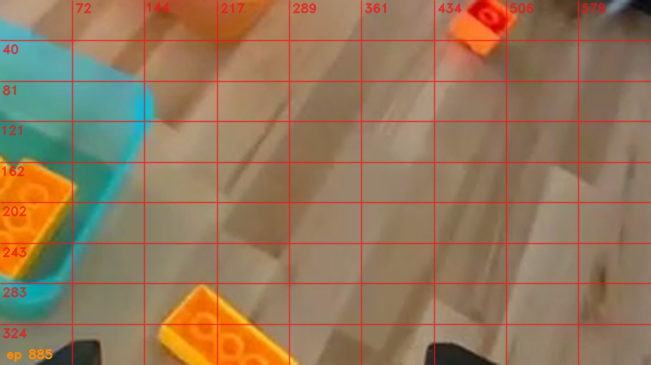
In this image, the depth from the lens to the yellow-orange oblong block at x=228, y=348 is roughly 35 cm.
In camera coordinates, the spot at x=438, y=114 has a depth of 51 cm.
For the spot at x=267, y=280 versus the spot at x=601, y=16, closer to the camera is the spot at x=267, y=280.
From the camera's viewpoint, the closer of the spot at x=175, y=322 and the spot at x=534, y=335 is the spot at x=175, y=322.
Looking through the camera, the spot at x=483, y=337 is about 42 cm away.
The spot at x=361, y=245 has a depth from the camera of 43 cm.
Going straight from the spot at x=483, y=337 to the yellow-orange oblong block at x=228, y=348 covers 16 cm.
